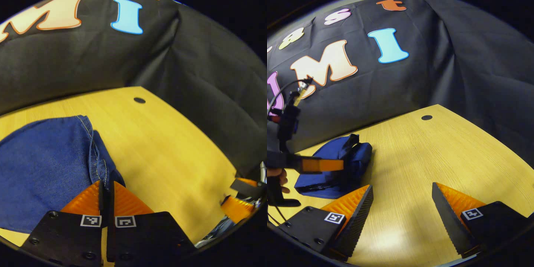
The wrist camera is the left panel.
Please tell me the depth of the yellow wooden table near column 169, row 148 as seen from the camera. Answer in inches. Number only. 13.0
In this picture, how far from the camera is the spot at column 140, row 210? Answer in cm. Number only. 8.0
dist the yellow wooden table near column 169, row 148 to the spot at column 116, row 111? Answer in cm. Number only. 20.8
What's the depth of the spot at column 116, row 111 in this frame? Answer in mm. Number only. 375
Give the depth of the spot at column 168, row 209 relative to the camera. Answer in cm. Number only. 20.2
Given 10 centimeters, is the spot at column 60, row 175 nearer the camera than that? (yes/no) no
